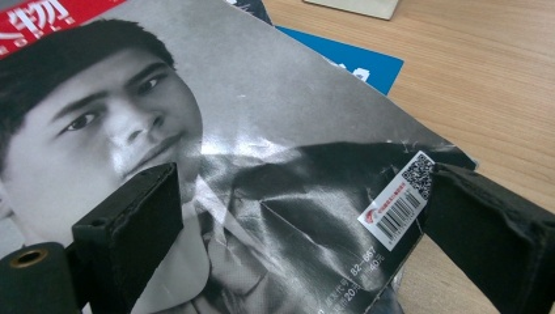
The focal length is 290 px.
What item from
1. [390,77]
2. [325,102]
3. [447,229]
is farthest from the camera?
[390,77]

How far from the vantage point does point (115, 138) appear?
4.48 inches

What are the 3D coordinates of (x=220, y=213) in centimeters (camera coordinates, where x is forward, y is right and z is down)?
(9.7, -1.9, 1.9)

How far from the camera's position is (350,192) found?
9.5cm

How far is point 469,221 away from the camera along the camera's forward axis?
0.234ft

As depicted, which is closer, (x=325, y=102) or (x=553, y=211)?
(x=325, y=102)

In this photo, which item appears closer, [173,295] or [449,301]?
[173,295]

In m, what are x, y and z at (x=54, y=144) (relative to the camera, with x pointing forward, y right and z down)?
(0.115, -0.091, -0.005)

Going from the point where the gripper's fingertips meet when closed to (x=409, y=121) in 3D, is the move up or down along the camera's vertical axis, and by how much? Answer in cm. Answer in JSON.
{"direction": "up", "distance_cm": 2.0}

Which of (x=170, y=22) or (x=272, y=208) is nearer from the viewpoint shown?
(x=272, y=208)

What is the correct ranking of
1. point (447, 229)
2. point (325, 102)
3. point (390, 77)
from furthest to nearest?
1. point (390, 77)
2. point (325, 102)
3. point (447, 229)

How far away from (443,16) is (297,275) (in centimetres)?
23.7

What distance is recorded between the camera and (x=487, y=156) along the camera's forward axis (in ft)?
0.529

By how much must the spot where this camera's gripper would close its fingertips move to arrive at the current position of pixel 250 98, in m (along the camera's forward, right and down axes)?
(0.009, -0.020, -0.031)

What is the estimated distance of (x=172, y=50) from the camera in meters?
0.143

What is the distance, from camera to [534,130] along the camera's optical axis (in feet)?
0.545

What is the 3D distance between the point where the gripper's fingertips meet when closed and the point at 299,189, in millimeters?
16

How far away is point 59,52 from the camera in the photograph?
151mm

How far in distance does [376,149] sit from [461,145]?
0.098 meters

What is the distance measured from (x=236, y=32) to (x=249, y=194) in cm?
9.2

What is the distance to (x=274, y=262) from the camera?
88 millimetres

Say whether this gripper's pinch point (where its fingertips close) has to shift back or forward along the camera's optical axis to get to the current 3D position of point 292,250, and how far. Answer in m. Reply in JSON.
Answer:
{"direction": "back", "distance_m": 0.024}

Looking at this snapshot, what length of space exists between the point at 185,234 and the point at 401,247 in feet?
0.229

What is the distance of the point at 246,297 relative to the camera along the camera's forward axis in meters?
0.085

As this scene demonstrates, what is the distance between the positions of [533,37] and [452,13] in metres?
0.057

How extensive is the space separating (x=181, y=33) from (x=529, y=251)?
0.528ft

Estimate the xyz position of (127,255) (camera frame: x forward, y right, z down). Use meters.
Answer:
(0.062, -0.033, 0.022)
